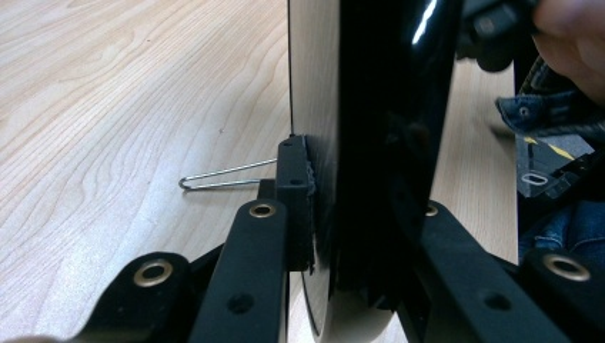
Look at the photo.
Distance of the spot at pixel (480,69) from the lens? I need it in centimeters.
Approximately 35.2 centimeters
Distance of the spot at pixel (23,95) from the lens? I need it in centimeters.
Approximately 21.1 centimeters
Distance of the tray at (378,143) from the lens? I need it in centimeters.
Approximately 5.1 centimeters
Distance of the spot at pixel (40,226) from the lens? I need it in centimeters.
Approximately 16.9 centimeters
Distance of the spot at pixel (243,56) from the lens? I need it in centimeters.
Approximately 27.9 centimeters
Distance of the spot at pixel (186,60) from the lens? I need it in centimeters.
Approximately 26.1 centimeters
